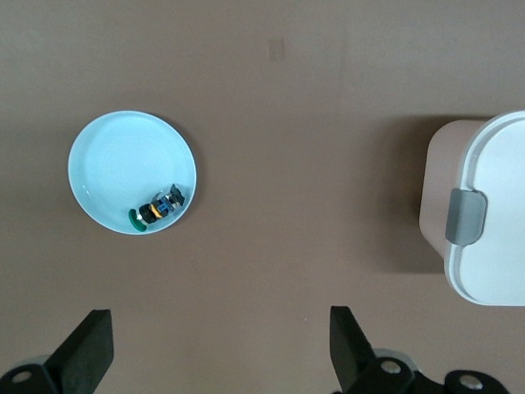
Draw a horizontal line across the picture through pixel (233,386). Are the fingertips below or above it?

above

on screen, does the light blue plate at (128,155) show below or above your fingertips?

above

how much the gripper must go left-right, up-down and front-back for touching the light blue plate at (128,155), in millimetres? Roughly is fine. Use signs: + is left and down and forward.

(166, -56, 386)

